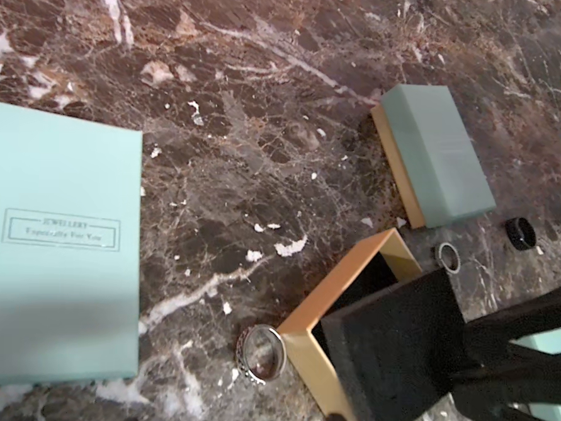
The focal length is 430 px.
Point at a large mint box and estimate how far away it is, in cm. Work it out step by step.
Pixel: (448, 190)
Opposite edges: (402, 84), (457, 220)
Span in the image = √((457 - 402)² + (220 - 84)²) = 147 px
Real span ≈ 8.0 cm
Depth = focal length · real span / span in the image = 430 · 8.0 / 147 = 23.4 cm
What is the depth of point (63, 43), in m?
0.19
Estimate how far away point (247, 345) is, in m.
0.18
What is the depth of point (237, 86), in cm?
22.8
